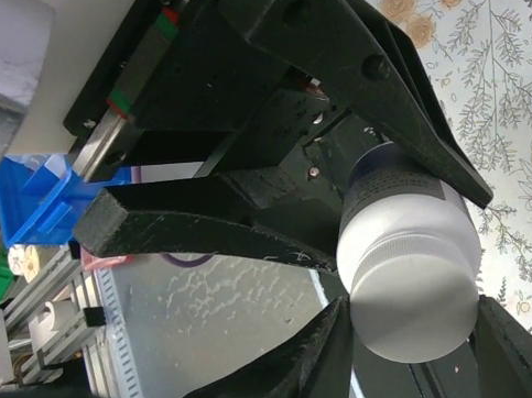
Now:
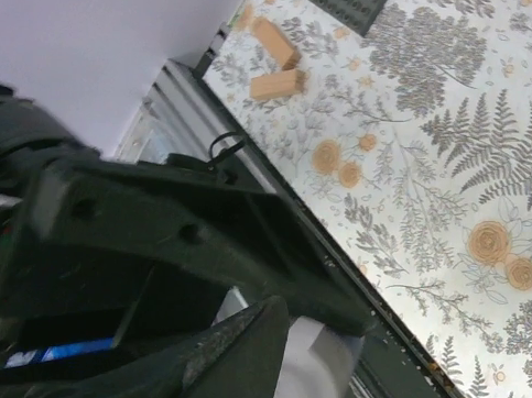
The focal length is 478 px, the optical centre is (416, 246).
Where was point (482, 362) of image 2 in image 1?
[510, 286]
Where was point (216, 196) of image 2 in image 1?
moved
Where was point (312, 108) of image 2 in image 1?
out of view
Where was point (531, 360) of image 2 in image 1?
out of view
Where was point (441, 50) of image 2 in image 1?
out of view
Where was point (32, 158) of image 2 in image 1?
out of view
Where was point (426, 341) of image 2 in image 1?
hidden
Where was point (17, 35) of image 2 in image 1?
out of view
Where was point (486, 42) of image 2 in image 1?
out of view
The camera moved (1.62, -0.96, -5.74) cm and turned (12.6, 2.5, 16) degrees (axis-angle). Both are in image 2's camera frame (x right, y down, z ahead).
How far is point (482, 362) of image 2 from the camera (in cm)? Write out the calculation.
In image 1: (510, 286)
Lens distortion: small
Without the rotation = (510, 286) rotated by (-12.6, -2.5, -16) degrees = (514, 367)
Disparity in x = 514 - 482 = 32 px
Pixels from centre = 514 - 416 = 98 px
Depth = (focal length × move right - pixels from centre × move ahead) / disparity = (478 × 1.62 - 98 × (-5.74)) / 32 = (774.36 - (-562.52)) / 32 = 1336.88 / 32 = 41.8 cm
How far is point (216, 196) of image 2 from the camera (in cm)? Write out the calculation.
In image 1: it moved, so can't triangulate
Depth by eye ≈ 19.2 cm
